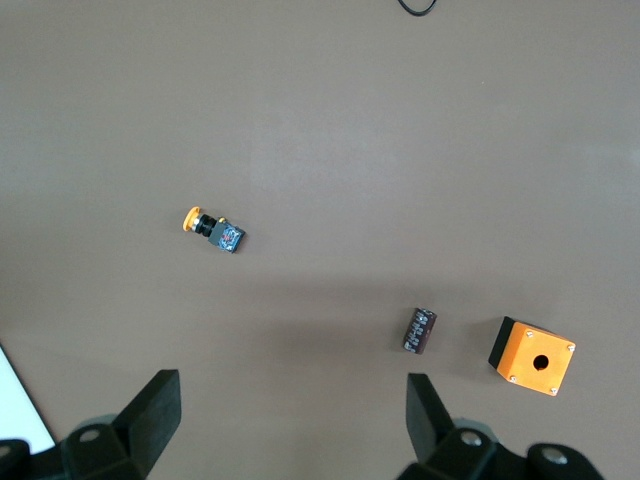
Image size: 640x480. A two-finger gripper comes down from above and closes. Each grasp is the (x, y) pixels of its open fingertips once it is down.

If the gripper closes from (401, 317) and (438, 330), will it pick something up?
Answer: Yes

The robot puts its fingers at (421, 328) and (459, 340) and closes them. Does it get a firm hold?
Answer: No

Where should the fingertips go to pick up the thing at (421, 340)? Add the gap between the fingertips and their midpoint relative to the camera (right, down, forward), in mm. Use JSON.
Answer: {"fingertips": [[403, 322], [433, 333]], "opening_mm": 48, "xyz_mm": [141, 128, 569]}

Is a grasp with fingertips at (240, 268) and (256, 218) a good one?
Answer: No

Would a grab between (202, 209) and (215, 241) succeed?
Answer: No

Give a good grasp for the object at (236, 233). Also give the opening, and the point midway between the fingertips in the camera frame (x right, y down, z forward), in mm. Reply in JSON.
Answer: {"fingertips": [[208, 246], [225, 210]], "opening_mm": 57, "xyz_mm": [-153, -19, 561]}

